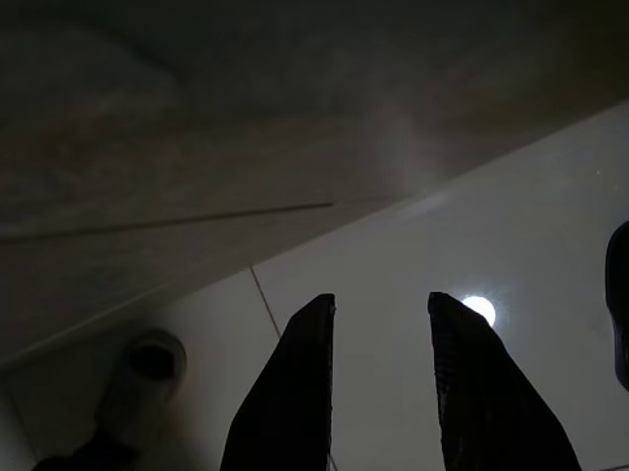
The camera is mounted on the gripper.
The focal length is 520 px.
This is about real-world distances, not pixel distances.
The distance of pixel 226,282 from pixel 255,3 is about 702 millimeters.
Looking through the camera, pixel 255,3 is about 67 millimeters away.
The distance of pixel 628,212 from pixel 72,192 is about 602 millimeters.
Relative to the camera, pixel 582,143 sits at a depth of 562 millimeters.
Pixel 226,282 is at a depth of 752 millimeters.
The vector from pixel 610,360 to pixel 147,183 has a length of 620 millimeters.
Seen from the camera, pixel 610,360 lies at a depth of 582 millimeters.
Pixel 628,212 is at a depth of 558 millimeters.
